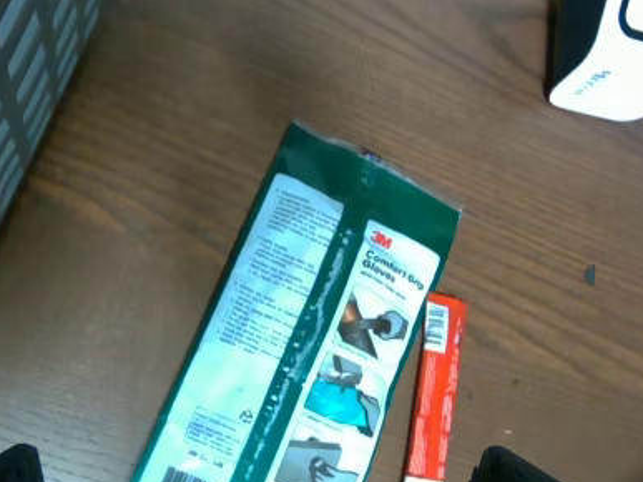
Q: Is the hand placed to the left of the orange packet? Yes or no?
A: Yes.
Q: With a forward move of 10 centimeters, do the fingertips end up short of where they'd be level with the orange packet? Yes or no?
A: Yes.
